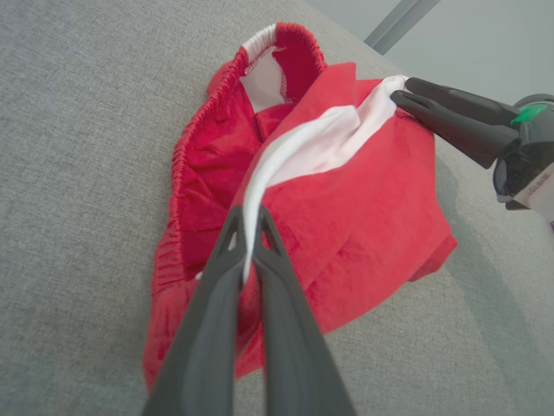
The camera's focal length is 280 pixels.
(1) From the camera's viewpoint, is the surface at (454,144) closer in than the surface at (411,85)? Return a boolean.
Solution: true
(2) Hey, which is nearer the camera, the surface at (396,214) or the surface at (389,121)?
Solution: the surface at (396,214)
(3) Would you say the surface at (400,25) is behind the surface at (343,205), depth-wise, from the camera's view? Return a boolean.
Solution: true
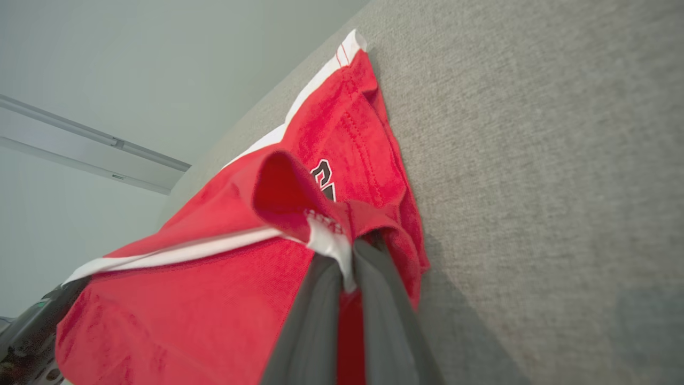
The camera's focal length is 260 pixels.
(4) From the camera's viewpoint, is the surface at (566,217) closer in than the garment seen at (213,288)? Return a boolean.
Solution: true
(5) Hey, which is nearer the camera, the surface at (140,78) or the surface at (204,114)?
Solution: the surface at (140,78)
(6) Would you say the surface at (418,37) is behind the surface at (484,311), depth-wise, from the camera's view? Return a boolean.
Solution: true
